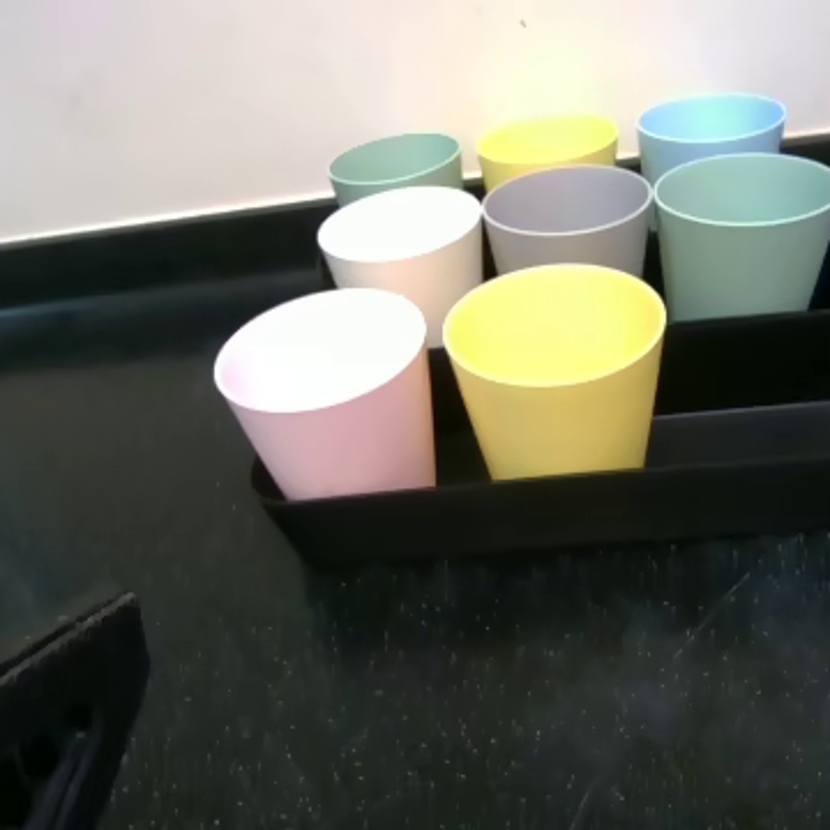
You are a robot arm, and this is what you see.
Input: If you crop this photo from the bottom edge upward, is the green cup located at (750, 204) the last of the two to be cut away, compared with the yellow cup located at (552, 333)? Return JSON.
Output: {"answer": "yes"}
Input: Would sliding the pink cup located at (321, 365) a little leftward in the image bring it nearer to the yellow cup located at (552, 333)? Return JSON.
Output: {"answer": "no"}
Input: If the arm adds an item to the left end of the row formed by the pink cup located at (321, 365) and the yellow cup located at (552, 333), which one does it go next to, the pink cup located at (321, 365) or the yellow cup located at (552, 333)? Return JSON.
Output: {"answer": "the pink cup"}
Input: Looking at this photo's reflection in a mirror, which side of the picture is the black tray located at (817, 416) on, left or right? Return JSON.
Output: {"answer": "left"}
